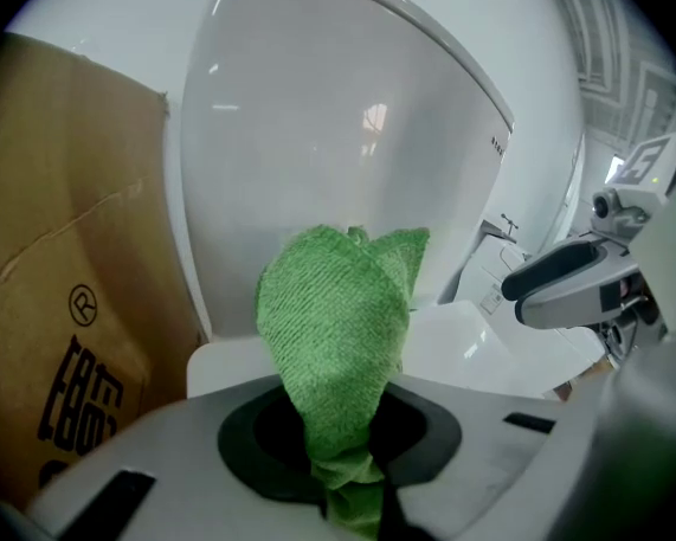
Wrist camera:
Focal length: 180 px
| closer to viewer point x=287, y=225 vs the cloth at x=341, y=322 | the cloth at x=341, y=322 |
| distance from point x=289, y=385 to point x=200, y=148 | 5 inches |
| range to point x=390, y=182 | 6 inches |
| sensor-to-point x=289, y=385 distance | 2 inches |
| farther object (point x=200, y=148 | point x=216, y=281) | point x=216, y=281 |
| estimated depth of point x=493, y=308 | 21 inches |
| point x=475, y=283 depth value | 25 inches |
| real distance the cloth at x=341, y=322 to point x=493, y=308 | 30 inches |
